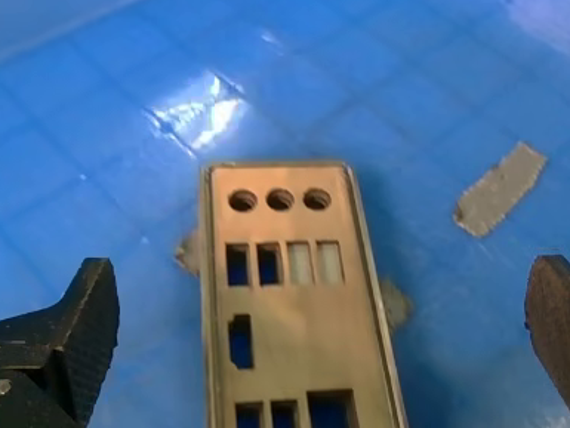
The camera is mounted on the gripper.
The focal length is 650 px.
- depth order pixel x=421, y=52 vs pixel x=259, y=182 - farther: pixel x=421, y=52
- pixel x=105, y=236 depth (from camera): 20.4 centimeters
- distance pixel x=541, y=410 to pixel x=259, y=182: 10.6 centimeters
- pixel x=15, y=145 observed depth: 22.5 centimeters
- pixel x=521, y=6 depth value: 29.1 centimeters
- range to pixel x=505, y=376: 18.5 centimeters
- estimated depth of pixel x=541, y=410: 17.9 centimeters
